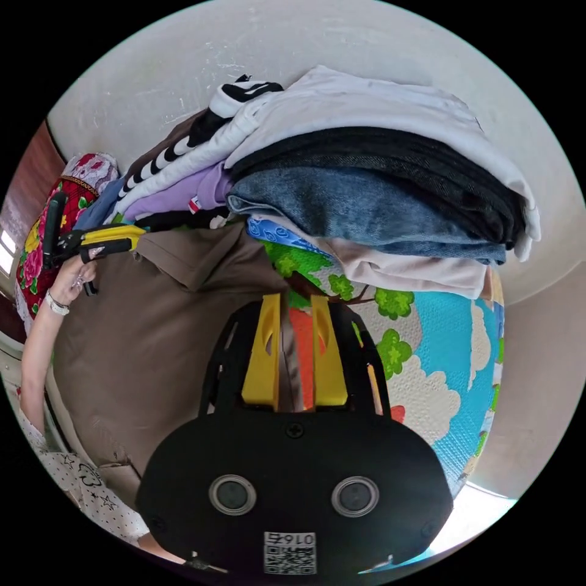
Prompt: How far back from the lens is the spot at (296, 166)?
Response: About 5.5 inches from the camera.

Prompt: How far from the spot at (390, 304) is the spot at (260, 238)?
Response: ~9.0 inches

Prompt: Taking the spot at (339, 394) as the closer one, how much farther is the spot at (317, 156)?
Response: Close to 2.4 inches.

Prompt: In this picture, how far from the camera is the spot at (260, 238)?
Response: 10.8 inches, roughly.

Prompt: Along the viewing direction, how far away is the spot at (390, 304)?
Response: About 8.9 inches.

Prompt: Report the depth value at the spot at (324, 394).
Response: 2.4 inches, roughly.

